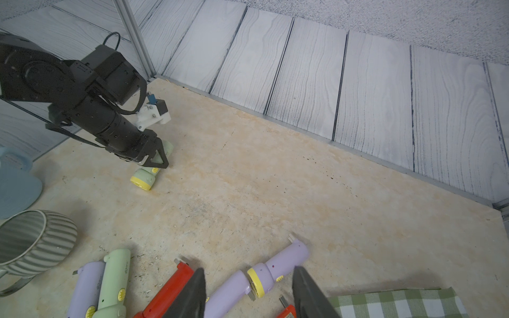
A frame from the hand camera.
[INFO] TCP approach distance the purple flashlight located at [277, 260]: 0.16 metres
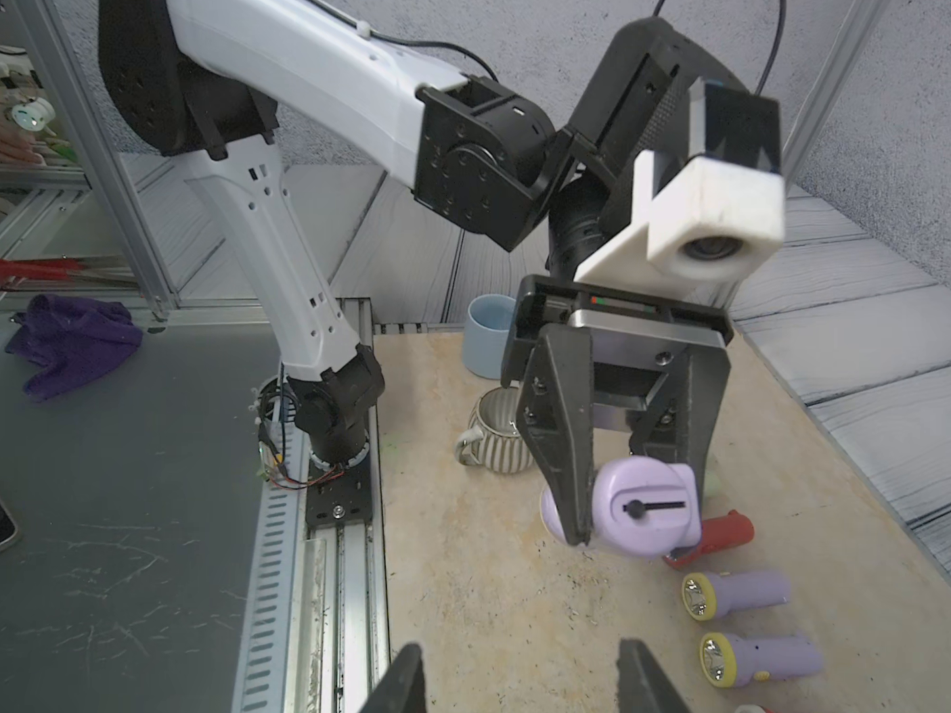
[INFO] TCP approach distance the lilac flashlight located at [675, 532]: 0.06 metres
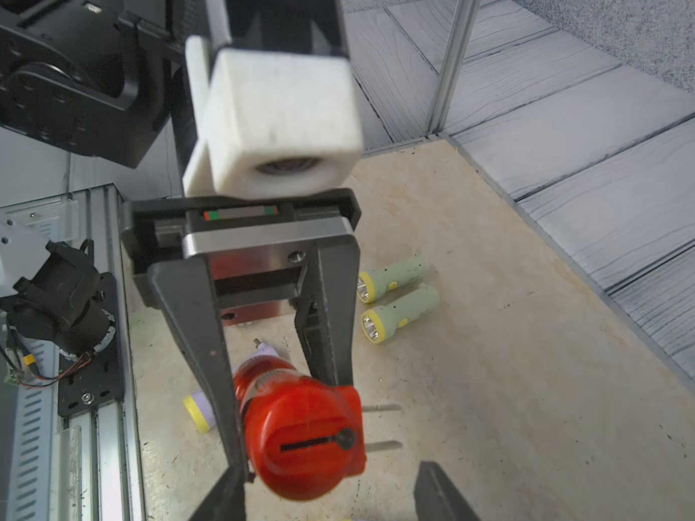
[INFO] TCP approach distance the plug located at [382, 445]: 0.22 metres
